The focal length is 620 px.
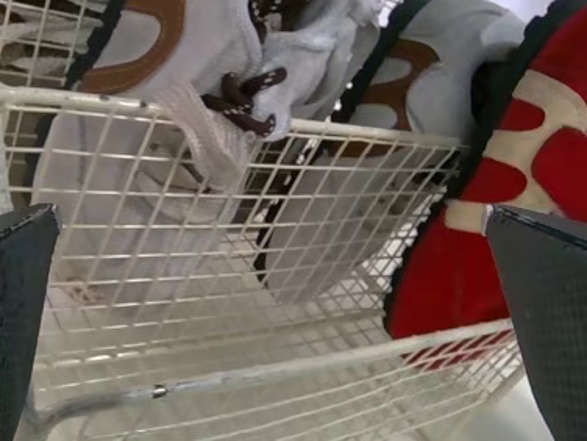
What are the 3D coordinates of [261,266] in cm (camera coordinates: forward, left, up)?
(29.5, 1.5, -2.1)

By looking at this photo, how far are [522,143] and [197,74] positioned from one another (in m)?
0.123

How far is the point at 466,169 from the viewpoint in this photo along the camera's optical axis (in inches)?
9.61

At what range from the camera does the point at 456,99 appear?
9.97 inches

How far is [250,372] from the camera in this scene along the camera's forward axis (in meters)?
0.167

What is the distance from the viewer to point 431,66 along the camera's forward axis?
25.3 centimetres

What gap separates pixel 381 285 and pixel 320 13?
176 millimetres

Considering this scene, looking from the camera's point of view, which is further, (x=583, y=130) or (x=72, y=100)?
(x=583, y=130)

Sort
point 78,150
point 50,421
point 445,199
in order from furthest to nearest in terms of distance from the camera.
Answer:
point 445,199, point 78,150, point 50,421

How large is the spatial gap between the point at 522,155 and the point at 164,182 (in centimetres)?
12.6

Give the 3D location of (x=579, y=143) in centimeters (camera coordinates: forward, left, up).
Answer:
(21.3, -9.4, 2.6)

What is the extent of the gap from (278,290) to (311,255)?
31 mm

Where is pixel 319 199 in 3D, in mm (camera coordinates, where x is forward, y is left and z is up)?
(261, -11, 9)

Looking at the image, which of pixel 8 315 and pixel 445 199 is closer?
pixel 8 315

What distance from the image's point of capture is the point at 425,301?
26.4 cm

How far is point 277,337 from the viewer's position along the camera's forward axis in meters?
0.321

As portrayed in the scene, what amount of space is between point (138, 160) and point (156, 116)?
1.8 cm

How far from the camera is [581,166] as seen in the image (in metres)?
0.214

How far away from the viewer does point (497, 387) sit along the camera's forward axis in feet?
1.010

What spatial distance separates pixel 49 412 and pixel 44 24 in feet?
0.425

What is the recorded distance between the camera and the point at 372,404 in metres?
0.284

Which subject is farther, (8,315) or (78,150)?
(78,150)

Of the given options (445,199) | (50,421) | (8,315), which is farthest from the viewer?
(445,199)
